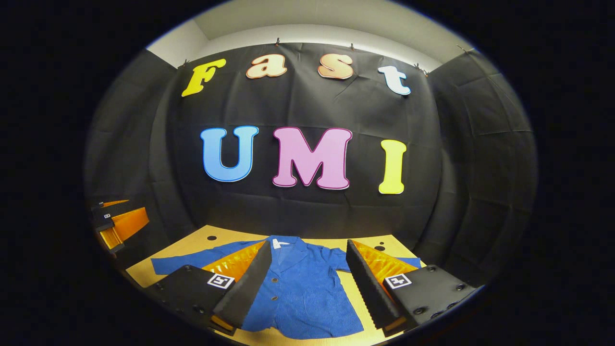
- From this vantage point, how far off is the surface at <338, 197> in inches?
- 9.2 inches
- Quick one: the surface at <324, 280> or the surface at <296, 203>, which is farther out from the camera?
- the surface at <296, 203>
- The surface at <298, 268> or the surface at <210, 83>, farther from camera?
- the surface at <210, 83>
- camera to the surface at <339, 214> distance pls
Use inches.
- 9.4 inches
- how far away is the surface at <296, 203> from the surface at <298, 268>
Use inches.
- 4.3 inches
